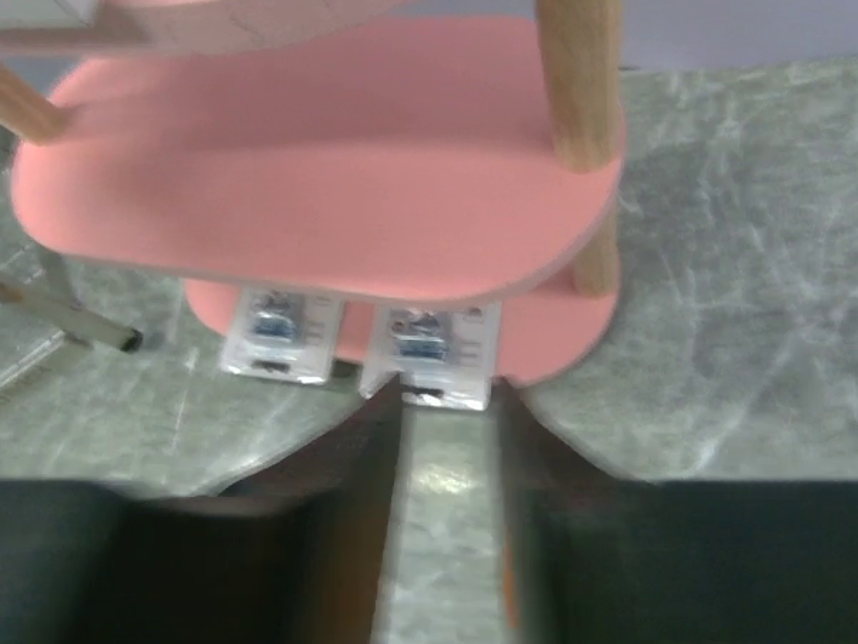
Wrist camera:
Along the gripper's forward direction, how far do the fingertips have left to the wooden post located at [30, 116]? Tell me briefly.

About 24.5 cm along the axis.

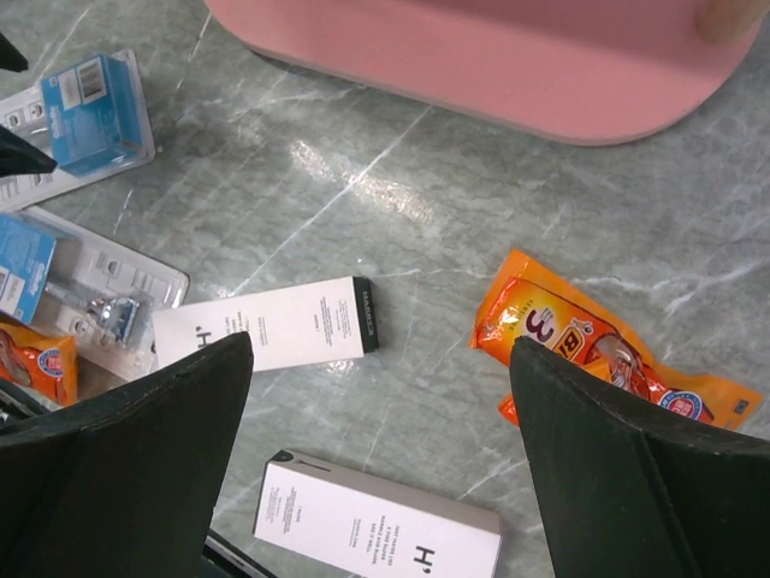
Along the gripper's forward direction, how far do the fingertips have left to the wooden post? Tell me briefly.

About 20.1 cm along the axis.

